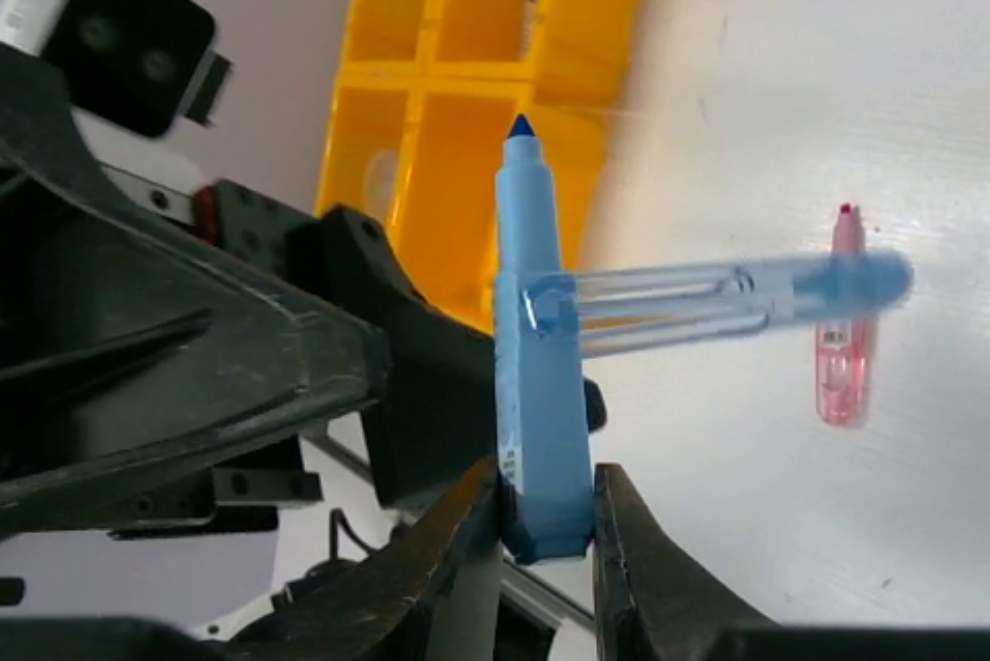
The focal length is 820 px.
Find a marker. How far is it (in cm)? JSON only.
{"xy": [545, 465], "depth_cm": 13.2}
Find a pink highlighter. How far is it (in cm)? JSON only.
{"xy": [843, 342], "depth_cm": 41.9}
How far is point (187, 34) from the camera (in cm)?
23.1
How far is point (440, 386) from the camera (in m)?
0.23
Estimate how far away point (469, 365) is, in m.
0.23
